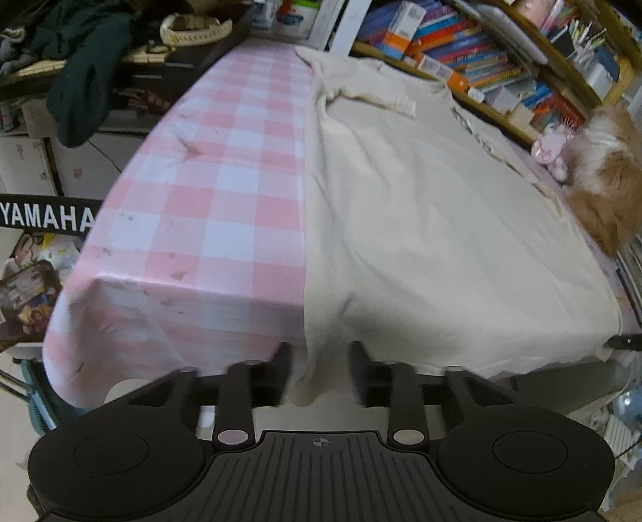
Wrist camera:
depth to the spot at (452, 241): 20.0 cm
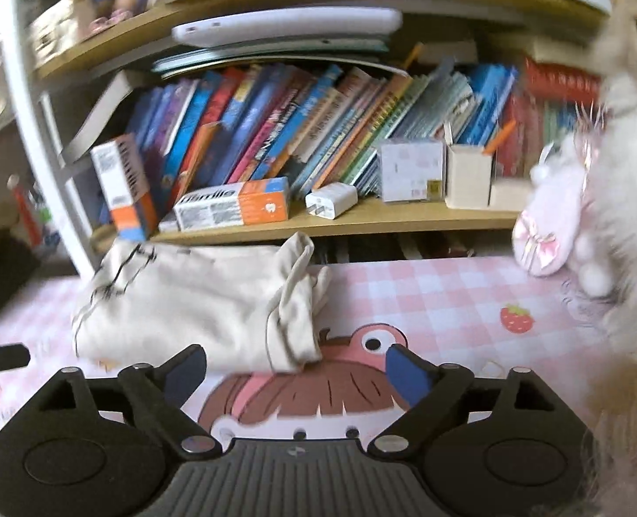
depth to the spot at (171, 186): 42.6 cm
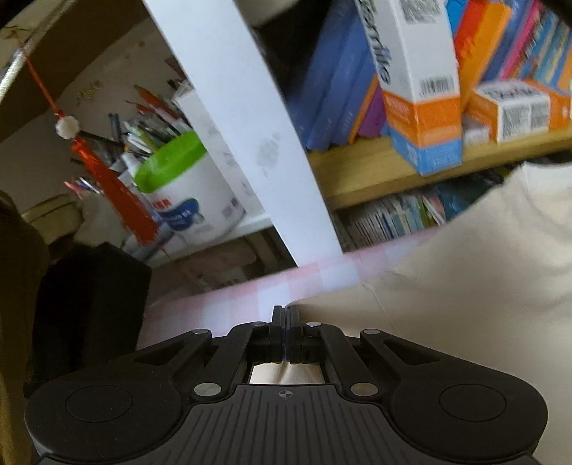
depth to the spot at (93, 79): 30.8 cm
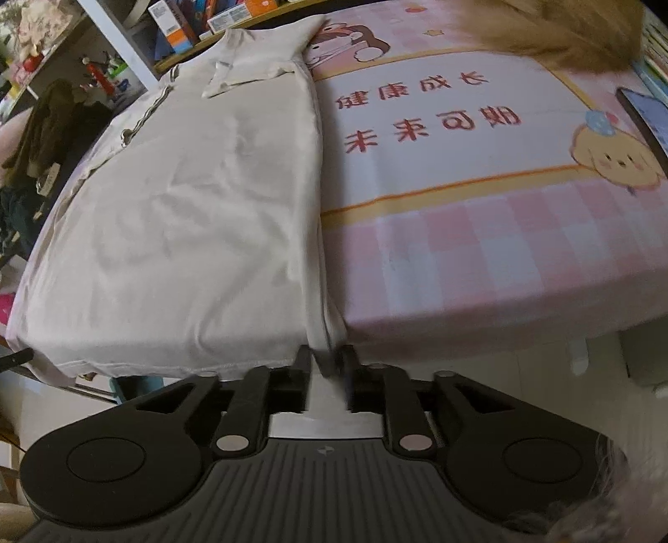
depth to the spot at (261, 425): 6.3 cm
